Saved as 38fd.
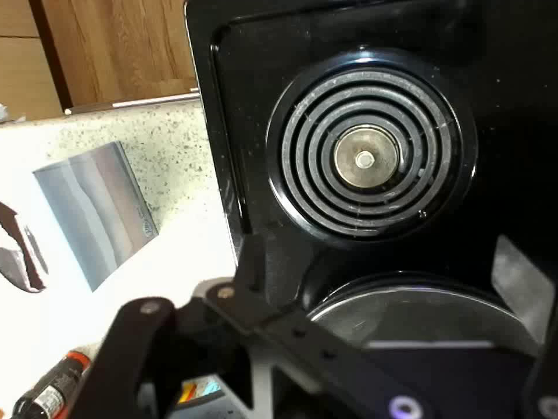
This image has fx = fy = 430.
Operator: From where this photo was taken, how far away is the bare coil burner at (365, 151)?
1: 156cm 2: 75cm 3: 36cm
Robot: 3
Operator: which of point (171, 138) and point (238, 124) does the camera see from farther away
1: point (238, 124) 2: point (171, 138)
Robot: 2
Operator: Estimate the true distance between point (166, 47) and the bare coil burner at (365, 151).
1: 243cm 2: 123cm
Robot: 2
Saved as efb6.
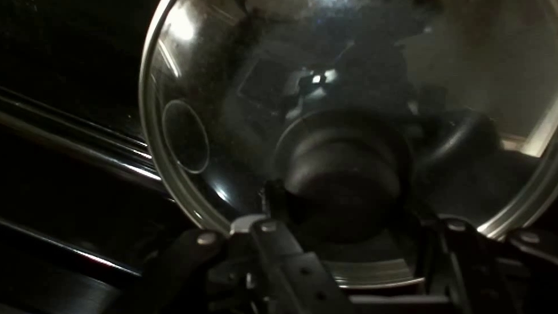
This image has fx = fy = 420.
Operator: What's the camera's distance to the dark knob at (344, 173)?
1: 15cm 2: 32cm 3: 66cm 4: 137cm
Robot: 1
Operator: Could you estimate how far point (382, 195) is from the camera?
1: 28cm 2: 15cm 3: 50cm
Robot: 2
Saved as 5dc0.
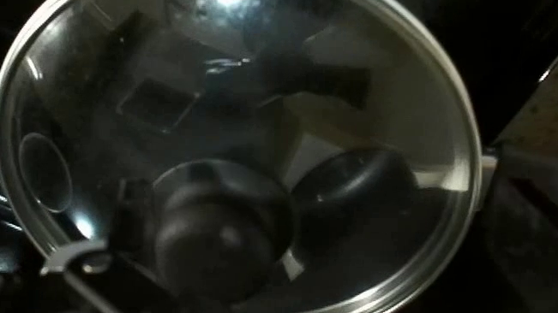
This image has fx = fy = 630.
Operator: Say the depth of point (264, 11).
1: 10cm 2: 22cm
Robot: 2
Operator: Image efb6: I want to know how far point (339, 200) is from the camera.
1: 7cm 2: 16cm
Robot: 2
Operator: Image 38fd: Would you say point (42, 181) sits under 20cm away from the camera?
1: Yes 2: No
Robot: 2
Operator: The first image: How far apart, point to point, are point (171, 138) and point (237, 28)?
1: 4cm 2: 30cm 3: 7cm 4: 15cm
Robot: 4
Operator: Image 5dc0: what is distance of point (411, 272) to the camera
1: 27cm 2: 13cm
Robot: 1
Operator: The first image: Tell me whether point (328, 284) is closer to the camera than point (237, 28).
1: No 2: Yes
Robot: 1
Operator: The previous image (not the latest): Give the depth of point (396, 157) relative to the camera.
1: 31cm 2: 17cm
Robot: 2
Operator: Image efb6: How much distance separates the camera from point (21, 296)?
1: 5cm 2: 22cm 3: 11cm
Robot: 2
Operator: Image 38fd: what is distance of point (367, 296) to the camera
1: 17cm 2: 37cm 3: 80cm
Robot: 2
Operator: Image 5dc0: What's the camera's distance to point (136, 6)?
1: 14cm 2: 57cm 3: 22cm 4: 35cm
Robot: 3
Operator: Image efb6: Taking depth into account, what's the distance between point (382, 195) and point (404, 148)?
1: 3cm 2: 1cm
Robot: 1
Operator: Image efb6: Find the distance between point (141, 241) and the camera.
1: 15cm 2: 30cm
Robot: 2
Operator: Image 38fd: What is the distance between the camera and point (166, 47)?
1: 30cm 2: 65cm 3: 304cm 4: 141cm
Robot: 4
